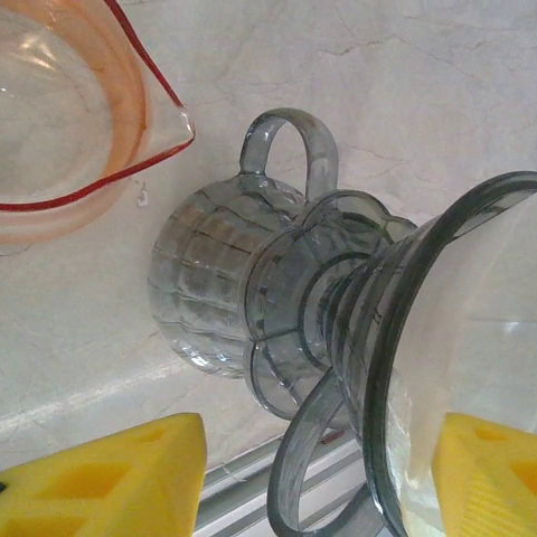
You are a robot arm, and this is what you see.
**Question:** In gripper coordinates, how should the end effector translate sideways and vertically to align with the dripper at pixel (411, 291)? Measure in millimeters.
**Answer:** right: 19 and up: 28

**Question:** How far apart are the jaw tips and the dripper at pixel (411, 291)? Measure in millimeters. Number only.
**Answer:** 36

